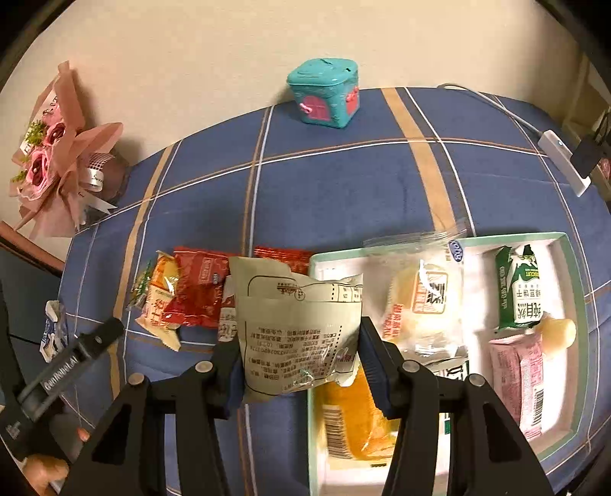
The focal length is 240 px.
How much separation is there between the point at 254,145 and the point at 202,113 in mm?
165

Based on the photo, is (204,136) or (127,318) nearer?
(127,318)

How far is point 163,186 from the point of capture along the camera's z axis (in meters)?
0.34

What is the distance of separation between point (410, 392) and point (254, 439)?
18.4cm

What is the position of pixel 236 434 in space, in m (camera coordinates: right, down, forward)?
(-0.066, 0.169, 0.177)

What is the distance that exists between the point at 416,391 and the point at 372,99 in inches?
15.36

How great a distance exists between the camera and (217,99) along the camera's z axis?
32.2 centimetres

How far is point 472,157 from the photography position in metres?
0.21

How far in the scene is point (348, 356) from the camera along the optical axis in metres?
0.10

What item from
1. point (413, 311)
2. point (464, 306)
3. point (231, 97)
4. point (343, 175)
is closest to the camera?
point (413, 311)

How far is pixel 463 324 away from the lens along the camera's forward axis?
0.17m

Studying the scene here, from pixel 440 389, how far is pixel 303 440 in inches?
6.20

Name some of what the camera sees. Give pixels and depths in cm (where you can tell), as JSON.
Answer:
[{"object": "teal box", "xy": [327, 97], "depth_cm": 23.5}, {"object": "clear bag", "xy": [424, 301]}, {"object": "cream packet", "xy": [160, 305], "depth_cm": 20.9}, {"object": "blue cloth", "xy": [344, 183], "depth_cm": 24.3}, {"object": "orange packet", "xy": [351, 412], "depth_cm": 13.8}, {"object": "pale packet", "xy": [298, 328], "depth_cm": 8.6}]

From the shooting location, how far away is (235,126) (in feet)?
1.13

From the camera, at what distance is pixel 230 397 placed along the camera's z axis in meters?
0.07

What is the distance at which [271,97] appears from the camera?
1.082 ft

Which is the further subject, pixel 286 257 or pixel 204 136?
pixel 204 136

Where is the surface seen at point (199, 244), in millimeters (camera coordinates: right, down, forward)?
(-128, -22, 265)
